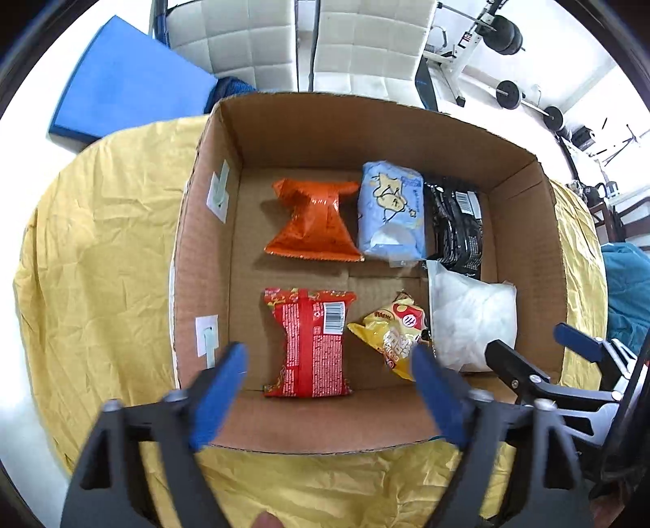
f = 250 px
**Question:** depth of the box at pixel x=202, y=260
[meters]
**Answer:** 0.164m

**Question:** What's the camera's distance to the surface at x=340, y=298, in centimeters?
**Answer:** 21.2cm

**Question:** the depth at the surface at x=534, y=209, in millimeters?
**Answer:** 191mm

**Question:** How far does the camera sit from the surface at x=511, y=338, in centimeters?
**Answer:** 18.8cm

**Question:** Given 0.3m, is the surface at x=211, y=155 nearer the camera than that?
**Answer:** yes

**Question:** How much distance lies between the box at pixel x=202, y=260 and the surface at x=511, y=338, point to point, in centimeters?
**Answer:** 28.1cm

